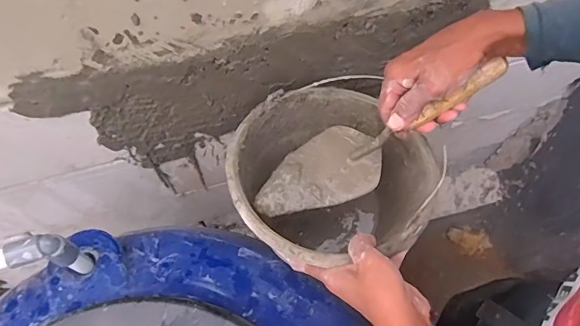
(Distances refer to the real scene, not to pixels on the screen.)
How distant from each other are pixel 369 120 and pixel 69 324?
0.45 meters

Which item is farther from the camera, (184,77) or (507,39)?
(184,77)

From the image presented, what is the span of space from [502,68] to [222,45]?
0.31m

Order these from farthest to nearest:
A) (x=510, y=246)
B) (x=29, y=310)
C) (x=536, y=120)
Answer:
(x=510, y=246)
(x=536, y=120)
(x=29, y=310)

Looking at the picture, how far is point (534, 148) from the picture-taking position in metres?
1.11

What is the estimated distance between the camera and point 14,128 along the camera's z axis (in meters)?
0.56

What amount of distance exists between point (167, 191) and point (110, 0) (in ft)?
1.57

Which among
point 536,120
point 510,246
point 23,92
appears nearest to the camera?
point 23,92

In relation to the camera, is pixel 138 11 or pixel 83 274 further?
pixel 83 274

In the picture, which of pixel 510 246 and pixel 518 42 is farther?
pixel 510 246

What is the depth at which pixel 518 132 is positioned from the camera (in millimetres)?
1086

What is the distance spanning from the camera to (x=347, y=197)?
51.7cm

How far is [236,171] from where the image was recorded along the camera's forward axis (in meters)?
0.52

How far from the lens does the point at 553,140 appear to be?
1.03 metres

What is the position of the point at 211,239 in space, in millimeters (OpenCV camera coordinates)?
(-111, 109, 628)

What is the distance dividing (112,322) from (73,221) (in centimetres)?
43.0

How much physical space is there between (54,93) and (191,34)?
17.8cm

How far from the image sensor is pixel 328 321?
1.876 ft

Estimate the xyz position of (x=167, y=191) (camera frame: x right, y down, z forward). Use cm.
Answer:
(-23.5, 5.4, 84.9)

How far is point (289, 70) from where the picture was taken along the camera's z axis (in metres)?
0.60

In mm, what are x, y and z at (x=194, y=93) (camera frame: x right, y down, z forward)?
(-128, -93, 593)

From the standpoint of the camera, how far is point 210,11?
1.548 feet

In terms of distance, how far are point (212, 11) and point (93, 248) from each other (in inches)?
13.46
